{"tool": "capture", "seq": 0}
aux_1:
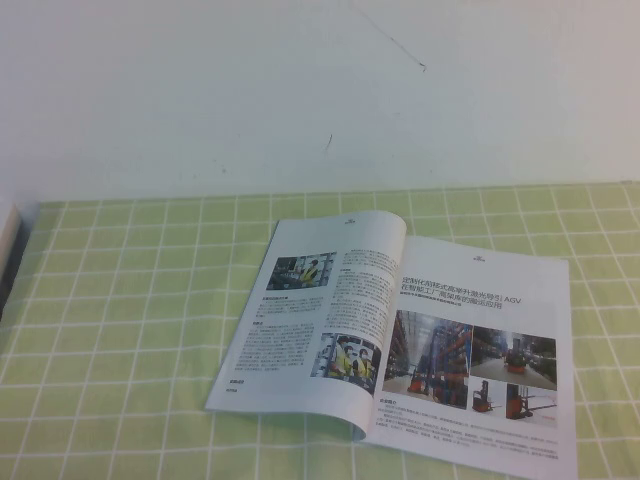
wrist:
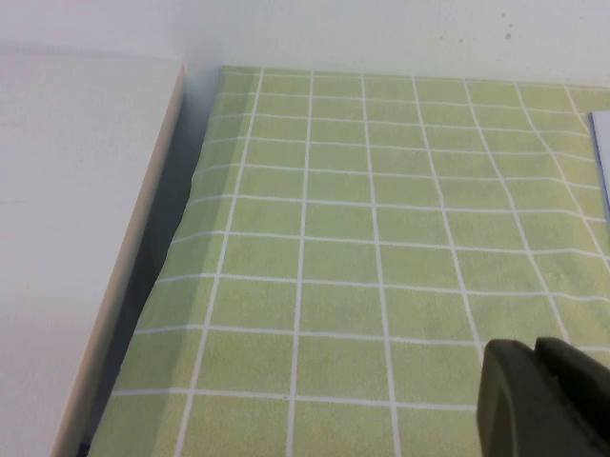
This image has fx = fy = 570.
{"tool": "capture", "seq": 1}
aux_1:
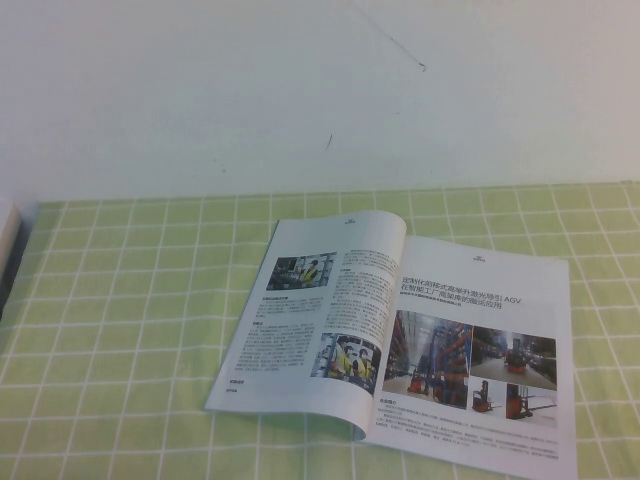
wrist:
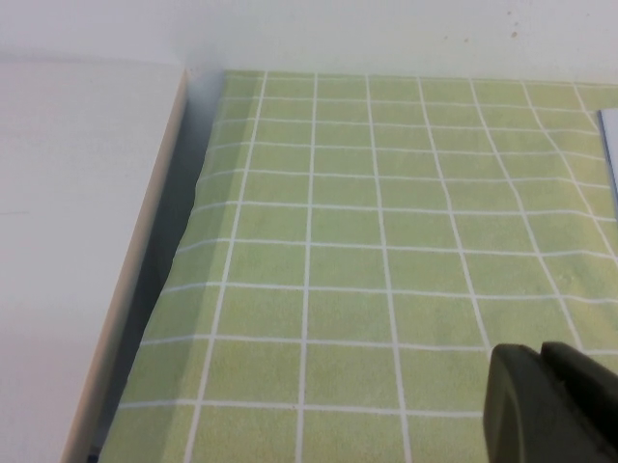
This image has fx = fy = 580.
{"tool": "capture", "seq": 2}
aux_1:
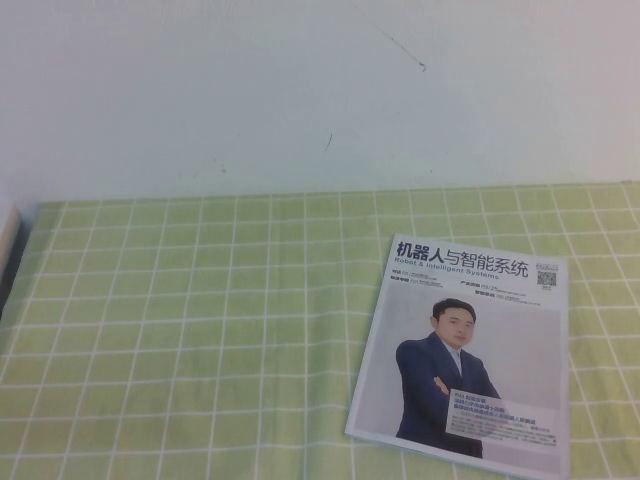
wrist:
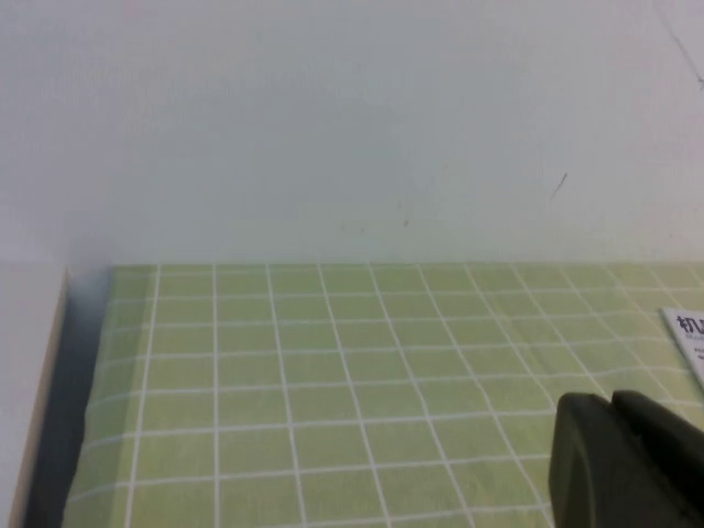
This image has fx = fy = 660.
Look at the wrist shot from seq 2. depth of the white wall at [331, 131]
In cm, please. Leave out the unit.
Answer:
56.6
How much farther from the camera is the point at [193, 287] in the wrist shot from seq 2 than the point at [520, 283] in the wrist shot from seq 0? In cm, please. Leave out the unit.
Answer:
23.4
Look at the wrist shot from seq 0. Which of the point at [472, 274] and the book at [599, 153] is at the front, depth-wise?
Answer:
point at [472, 274]
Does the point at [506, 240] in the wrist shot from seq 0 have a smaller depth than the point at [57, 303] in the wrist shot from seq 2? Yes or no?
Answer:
Yes.
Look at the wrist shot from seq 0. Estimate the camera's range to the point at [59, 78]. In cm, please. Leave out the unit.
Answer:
53.3
